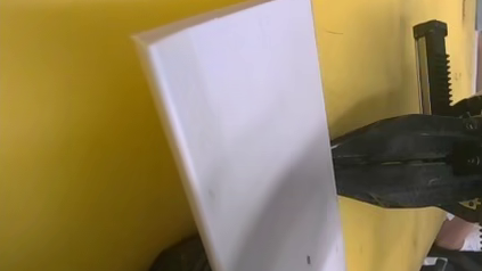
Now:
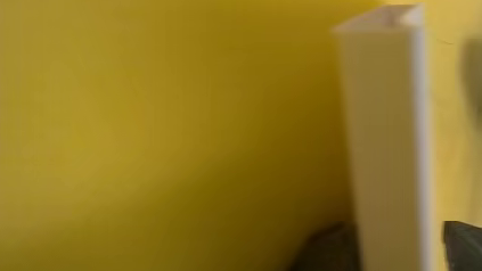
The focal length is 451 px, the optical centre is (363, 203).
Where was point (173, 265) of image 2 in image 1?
out of view
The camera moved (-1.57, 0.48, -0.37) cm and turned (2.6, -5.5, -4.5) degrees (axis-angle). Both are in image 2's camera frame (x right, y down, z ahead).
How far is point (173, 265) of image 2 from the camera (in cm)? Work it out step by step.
Same point in image 1: out of view, so can't triangulate
Depth by eye ≈ 6.1 cm
